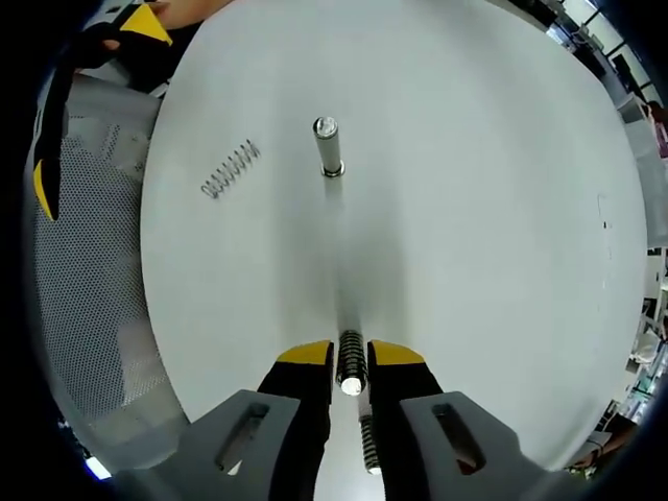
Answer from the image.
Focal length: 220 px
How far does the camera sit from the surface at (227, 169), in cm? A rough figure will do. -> About 15 cm
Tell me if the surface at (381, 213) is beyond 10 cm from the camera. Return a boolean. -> True
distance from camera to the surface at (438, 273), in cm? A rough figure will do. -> About 15 cm
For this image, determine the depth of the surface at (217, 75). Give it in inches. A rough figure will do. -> About 6 in
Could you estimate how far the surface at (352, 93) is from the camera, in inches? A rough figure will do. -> About 6 in
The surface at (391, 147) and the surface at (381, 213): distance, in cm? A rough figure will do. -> About 5 cm
